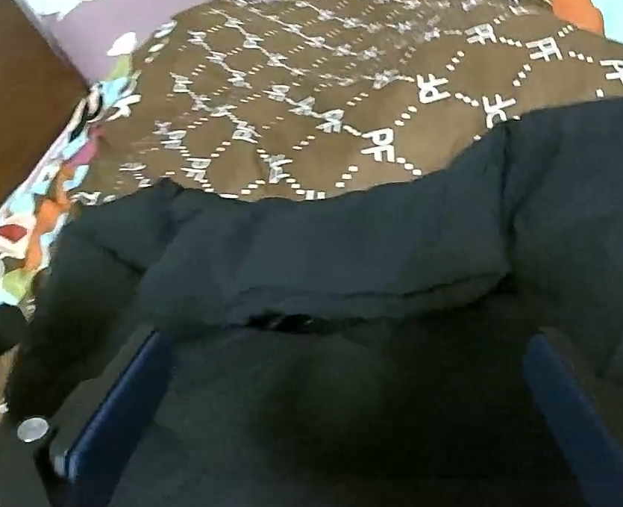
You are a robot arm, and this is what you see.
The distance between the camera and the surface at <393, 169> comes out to 364 mm.
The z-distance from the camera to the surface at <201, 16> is 757 mm.
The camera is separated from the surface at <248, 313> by 276 mm.
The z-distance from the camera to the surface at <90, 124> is 881 mm.
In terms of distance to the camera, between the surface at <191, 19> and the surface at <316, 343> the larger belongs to the surface at <191, 19>.
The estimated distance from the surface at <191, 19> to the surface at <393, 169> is 622 mm.
